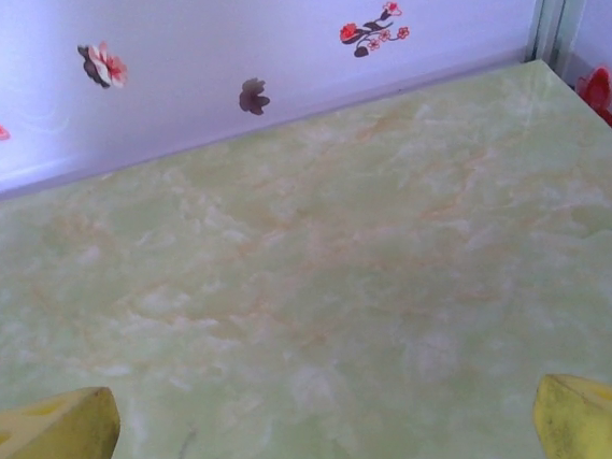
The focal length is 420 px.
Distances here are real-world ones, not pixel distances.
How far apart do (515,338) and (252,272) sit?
19.0 centimetres

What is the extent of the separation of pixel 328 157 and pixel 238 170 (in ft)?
0.294

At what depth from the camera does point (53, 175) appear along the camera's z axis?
48.5 cm

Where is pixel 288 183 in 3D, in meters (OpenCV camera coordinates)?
(-0.016, -0.042, 0.384)

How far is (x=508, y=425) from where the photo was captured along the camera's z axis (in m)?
0.221

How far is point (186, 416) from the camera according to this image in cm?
26.4

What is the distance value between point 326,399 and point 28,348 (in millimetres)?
242

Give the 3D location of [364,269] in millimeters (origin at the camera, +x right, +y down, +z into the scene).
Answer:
(43, 29, 307)

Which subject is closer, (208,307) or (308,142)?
(208,307)

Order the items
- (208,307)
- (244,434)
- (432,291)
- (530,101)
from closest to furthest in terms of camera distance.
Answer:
(244,434), (432,291), (208,307), (530,101)

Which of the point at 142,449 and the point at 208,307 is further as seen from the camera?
the point at 208,307

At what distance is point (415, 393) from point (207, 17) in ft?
1.176

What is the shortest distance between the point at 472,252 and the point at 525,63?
0.249 meters

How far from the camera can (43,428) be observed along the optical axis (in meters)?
0.073

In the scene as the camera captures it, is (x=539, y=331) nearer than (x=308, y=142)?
Yes

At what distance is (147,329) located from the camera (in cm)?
31.5

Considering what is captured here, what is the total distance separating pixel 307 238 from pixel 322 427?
5.73 inches

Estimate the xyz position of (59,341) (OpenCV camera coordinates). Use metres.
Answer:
(-0.192, 0.087, 0.326)

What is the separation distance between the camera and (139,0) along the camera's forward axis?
1.201 feet

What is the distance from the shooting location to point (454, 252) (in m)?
0.300

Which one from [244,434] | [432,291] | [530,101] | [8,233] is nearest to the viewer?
[244,434]

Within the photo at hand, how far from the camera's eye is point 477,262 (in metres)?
0.290

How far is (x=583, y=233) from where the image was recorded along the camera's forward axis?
28.6cm
